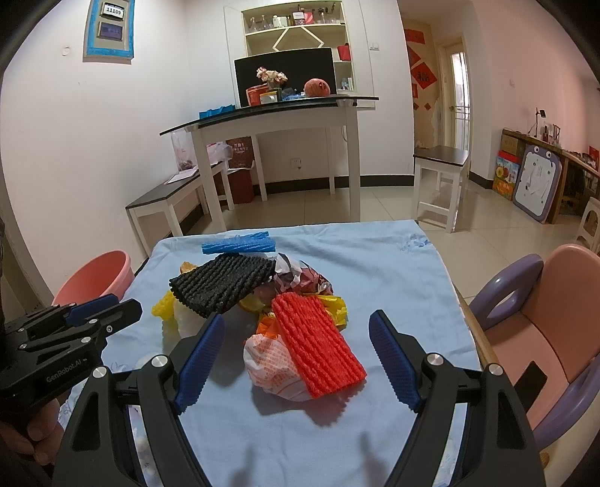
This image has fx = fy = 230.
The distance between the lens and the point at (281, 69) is 1.27 m.
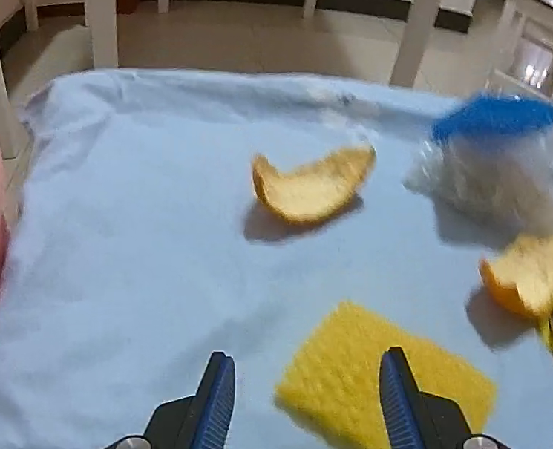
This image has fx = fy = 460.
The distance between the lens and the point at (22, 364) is 0.15 m.
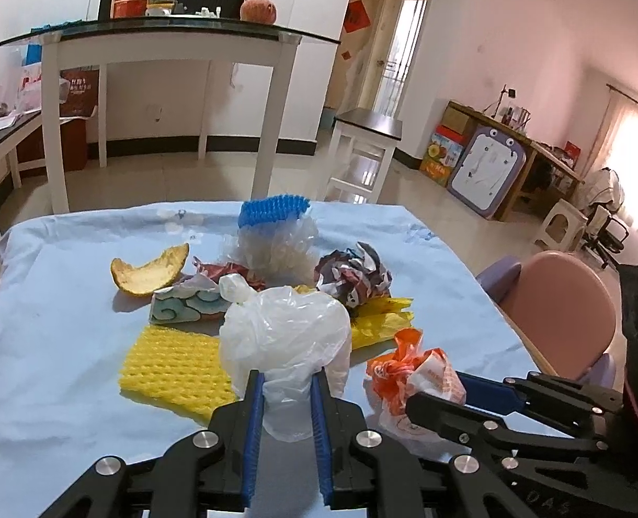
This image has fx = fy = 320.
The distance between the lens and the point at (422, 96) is 2.54 m.
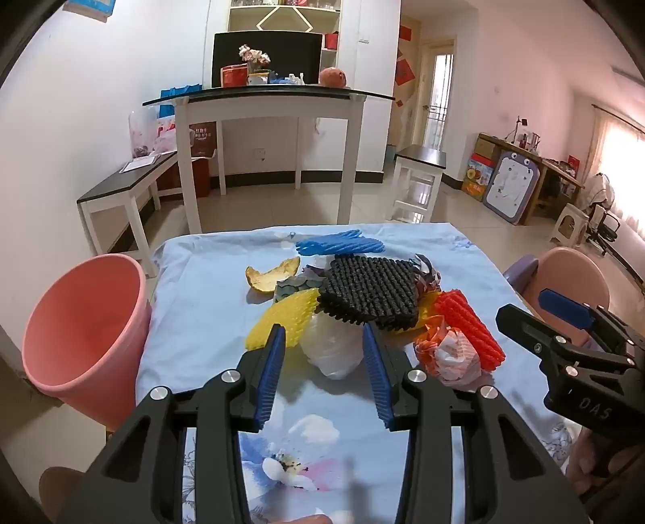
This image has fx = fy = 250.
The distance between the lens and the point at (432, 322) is 0.21 m.
